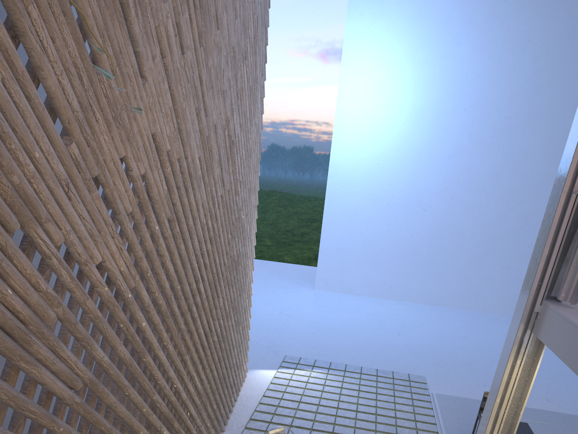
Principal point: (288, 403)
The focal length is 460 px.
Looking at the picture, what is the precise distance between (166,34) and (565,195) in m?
1.76

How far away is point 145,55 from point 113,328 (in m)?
0.78

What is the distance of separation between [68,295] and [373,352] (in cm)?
356

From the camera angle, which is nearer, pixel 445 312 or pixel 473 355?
pixel 473 355

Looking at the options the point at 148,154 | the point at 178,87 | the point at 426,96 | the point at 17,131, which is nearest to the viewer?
the point at 17,131

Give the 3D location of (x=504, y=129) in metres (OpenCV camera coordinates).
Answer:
(3.31, -4.22, 7.15)

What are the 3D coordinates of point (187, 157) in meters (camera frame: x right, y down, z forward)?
(-0.41, -0.99, 1.87)

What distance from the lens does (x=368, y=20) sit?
6.89 metres

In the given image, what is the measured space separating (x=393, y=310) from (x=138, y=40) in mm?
6876

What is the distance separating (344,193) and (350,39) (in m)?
2.12

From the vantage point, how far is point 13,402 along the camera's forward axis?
90cm

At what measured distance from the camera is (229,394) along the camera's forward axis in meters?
3.75

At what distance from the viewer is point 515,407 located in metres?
2.61

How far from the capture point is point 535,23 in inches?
259

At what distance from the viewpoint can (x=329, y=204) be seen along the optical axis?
8025 mm

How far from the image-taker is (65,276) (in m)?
1.04

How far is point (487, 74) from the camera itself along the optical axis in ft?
22.6

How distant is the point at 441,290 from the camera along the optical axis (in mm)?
8289

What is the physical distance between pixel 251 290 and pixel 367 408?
1521 millimetres

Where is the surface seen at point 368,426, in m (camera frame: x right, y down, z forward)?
(0.67, 0.19, 3.91)

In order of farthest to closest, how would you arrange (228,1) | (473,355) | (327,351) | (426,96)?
(426,96) → (473,355) → (327,351) → (228,1)

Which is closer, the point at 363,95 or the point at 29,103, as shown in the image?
the point at 29,103

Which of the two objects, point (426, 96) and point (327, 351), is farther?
point (426, 96)
